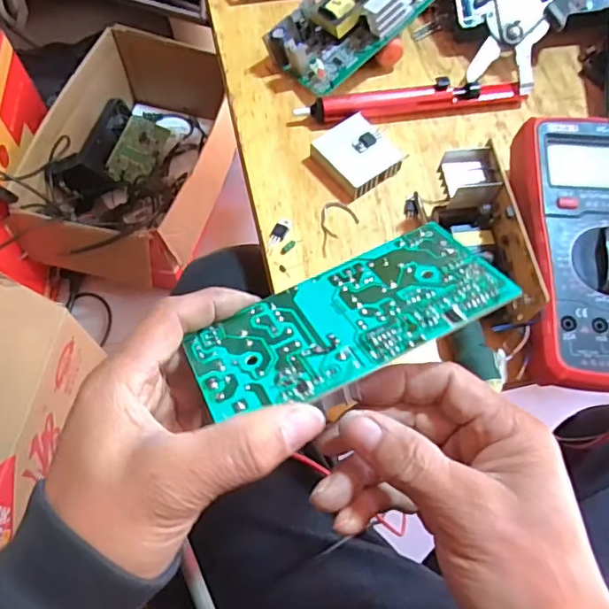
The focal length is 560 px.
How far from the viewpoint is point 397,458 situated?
0.238m

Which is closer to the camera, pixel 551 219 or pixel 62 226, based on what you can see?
pixel 551 219

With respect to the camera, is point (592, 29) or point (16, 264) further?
point (16, 264)

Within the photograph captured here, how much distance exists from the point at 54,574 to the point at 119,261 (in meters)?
0.702

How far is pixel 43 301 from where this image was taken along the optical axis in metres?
0.639

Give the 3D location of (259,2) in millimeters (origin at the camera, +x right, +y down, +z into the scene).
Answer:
(-40, -271, 502)

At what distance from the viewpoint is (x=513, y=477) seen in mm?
232

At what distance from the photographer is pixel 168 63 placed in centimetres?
101.3

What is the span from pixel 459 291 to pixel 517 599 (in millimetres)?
128

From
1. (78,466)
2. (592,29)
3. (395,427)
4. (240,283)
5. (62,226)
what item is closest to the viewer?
(78,466)

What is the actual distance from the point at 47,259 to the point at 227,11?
0.561 meters

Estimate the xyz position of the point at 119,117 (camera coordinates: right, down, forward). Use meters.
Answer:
(-0.346, -0.351, 1.049)

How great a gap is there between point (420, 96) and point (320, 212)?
0.126 m

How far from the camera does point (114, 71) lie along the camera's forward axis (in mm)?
1001

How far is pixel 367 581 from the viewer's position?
1.257 ft

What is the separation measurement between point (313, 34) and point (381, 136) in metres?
0.115

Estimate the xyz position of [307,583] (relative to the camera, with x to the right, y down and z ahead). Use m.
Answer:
(0.002, 0.186, 0.374)

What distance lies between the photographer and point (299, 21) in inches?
17.74

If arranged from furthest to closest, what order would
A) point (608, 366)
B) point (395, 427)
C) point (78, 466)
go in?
point (608, 366), point (395, 427), point (78, 466)

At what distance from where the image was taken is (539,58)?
47.4 cm

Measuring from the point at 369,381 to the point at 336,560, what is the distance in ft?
0.587

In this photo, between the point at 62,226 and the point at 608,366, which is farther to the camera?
the point at 62,226

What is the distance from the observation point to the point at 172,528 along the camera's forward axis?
21.0cm
